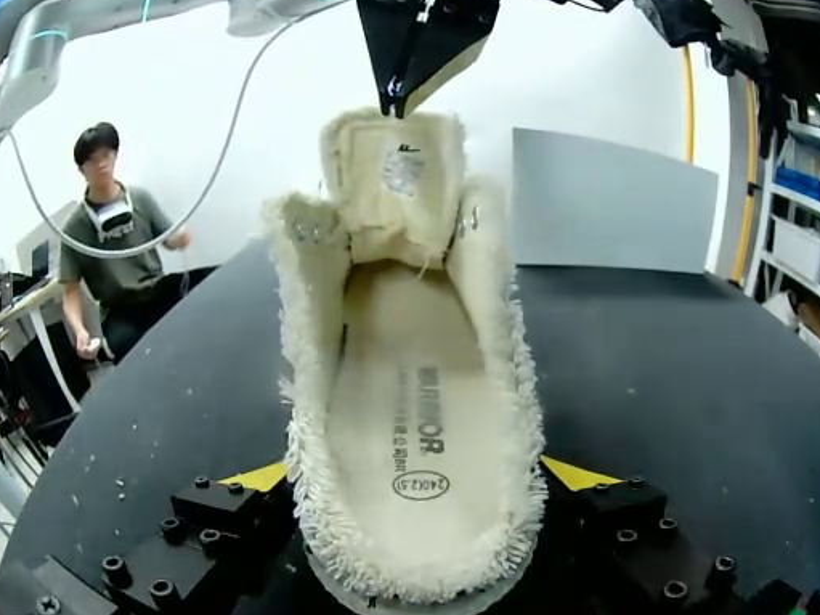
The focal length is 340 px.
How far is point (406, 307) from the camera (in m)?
0.168
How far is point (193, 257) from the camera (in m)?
1.354
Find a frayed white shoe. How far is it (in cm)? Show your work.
Location: (414, 429)
Edge pixels: (293, 378), (530, 358)
Span in pixels = sqrt((530 - 293)^2 + (378 - 358)^2) = 238 px
Physical span ≈ 7.3 cm
Distance = focal length * physical span / span in pixels = 340 * 7.3 / 238 = 10.4 cm
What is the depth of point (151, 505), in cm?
10.2
